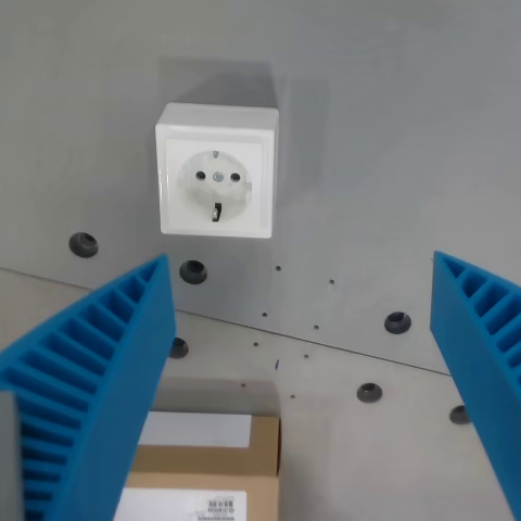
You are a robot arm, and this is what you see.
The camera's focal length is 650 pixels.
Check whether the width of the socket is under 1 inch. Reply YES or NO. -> NO
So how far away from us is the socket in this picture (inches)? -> 13.3
